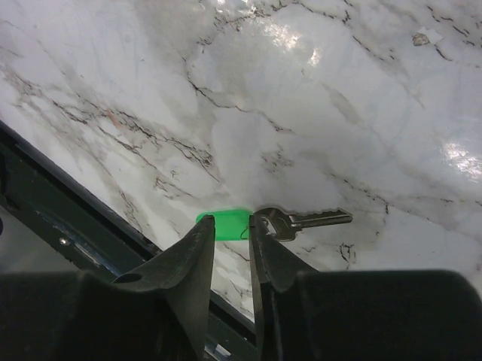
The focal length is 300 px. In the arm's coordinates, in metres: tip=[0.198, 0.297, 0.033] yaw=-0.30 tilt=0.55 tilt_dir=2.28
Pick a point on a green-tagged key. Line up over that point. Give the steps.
Green-tagged key: at (231, 221)
Spot straight below the gripper: (249, 198)
Offset right in the image: about -0.009 m
Offset up in the image: about -0.016 m
Image right, in the arm's axes = (cos(yaw), sin(yaw)) = (cos(-0.30), sin(-0.30)) = (0.955, -0.296)
Image up, in the arm's axes = (-sin(yaw), cos(yaw)) = (0.296, 0.955)
Move = offset right * image right + offset up * image up = -0.009 * (0.955, -0.296) + (-0.016) * (0.296, 0.955) = (-0.013, -0.013) m
Target = tip + move = (0.198, 0.297) + (-0.013, -0.013) = (0.185, 0.284) m
Distance to move = sqrt((-0.013)^2 + (-0.013)^2) = 0.018 m
Already lined up (within 0.02 m)? 0.018 < 0.02, so yes
